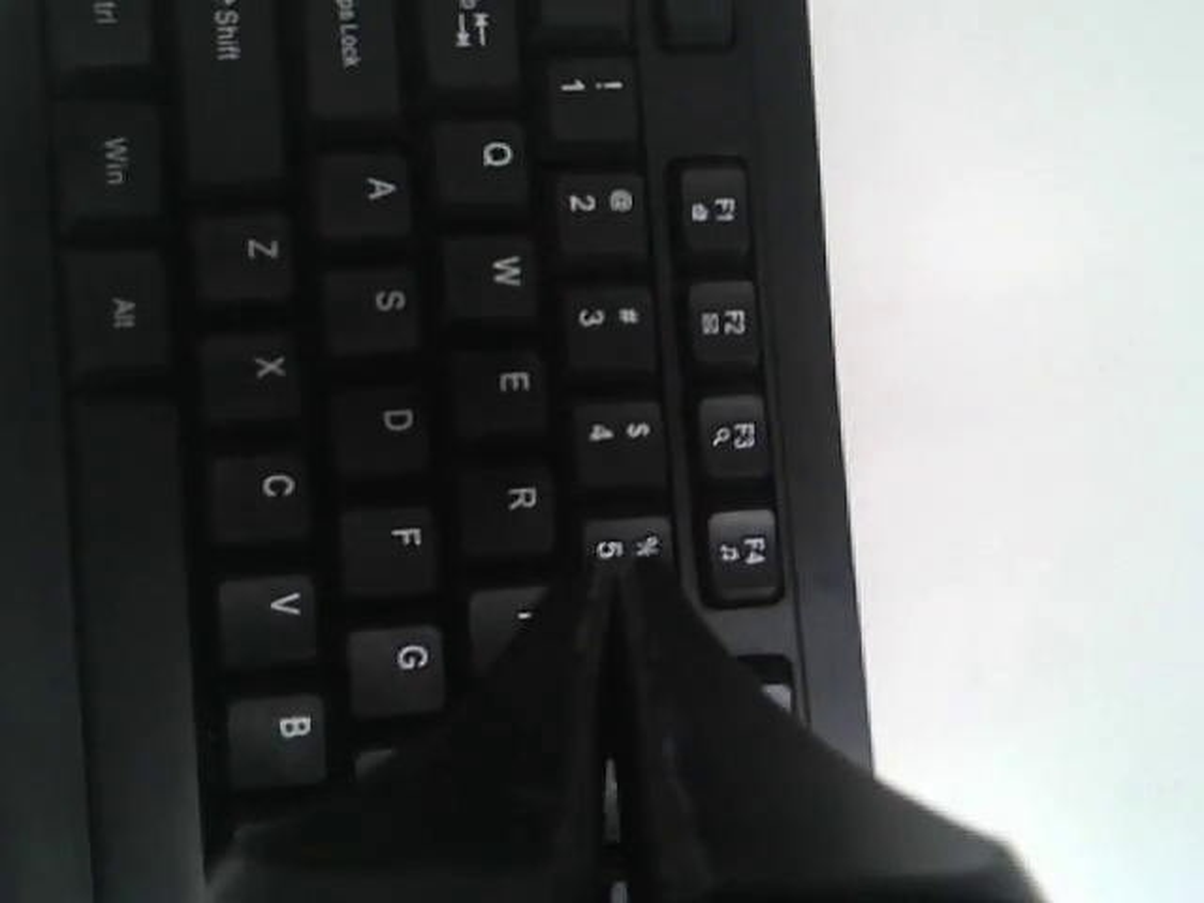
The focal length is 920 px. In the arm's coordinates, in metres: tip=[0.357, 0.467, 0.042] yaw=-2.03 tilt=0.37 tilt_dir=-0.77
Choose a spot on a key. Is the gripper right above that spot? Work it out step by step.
Key: pixel (273, 734)
Going straight down, the gripper lands at: (587, 624)
Gap right in the image ~ -0.047 m
Gap up in the image ~ -0.017 m
Image right, in the arm's axes = (cos(yaw), sin(yaw)) = (cos(-2.03), sin(-2.03)) = (-0.443, -0.896)
Image up, in the arm's axes = (-sin(yaw), cos(yaw)) = (0.896, -0.443)
Move = gap right * image right + gap up * image up = -0.047 * (-0.443, -0.896) + (-0.017) * (0.896, -0.443) = (0.006, 0.050) m
New position = tip + move = (0.357, 0.467) + (0.006, 0.050) = (0.363, 0.517) m
Length of the move = sqrt(0.006**2 + 0.050**2) = 0.050 m
Lined up (within 0.02 m)? 0.050 >= 0.02, so no
